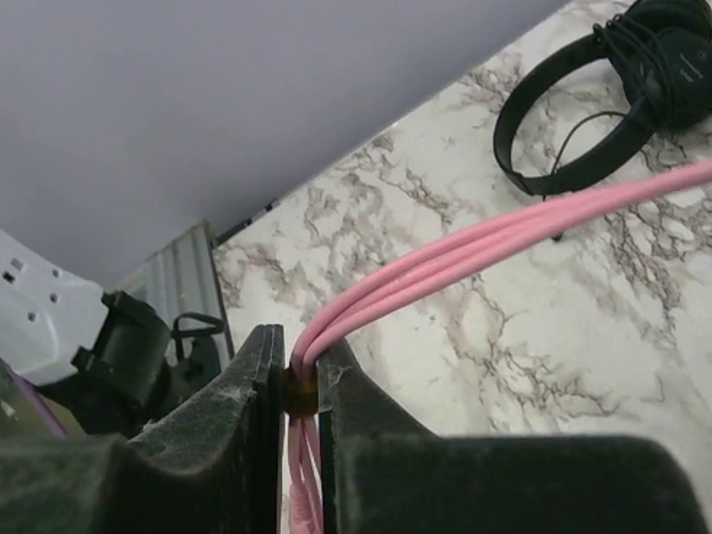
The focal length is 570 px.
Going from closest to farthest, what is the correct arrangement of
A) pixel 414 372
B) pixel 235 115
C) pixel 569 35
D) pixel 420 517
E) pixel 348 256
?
pixel 420 517 < pixel 414 372 < pixel 348 256 < pixel 569 35 < pixel 235 115

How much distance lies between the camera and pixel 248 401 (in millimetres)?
90

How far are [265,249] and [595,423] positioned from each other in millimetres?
371

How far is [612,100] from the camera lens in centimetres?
48.6

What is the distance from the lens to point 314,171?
2.284 ft

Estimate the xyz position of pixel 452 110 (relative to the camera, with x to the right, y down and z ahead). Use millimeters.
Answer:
(99, -162, 590)

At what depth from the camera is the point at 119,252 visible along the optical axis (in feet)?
2.271

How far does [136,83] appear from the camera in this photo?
0.574 m

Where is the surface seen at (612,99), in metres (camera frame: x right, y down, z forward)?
(0.217, -0.142, 0.487)

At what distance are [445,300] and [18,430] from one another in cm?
48.0

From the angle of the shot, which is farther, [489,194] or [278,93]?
[278,93]

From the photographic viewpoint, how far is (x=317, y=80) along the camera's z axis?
2.066 ft

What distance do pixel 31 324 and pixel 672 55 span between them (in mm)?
465

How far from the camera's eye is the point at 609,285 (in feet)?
1.247

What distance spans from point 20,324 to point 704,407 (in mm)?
392

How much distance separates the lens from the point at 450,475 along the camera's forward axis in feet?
0.104

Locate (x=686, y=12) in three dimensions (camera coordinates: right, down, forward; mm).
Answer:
(240, -185, 418)

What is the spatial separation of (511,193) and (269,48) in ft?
0.990

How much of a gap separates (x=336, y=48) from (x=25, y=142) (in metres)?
0.344

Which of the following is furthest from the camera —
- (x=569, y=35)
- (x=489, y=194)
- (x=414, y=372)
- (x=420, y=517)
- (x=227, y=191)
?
(x=227, y=191)

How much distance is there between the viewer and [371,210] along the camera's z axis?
55.1 cm

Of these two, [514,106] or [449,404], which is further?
[514,106]

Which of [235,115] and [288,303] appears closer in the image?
[288,303]
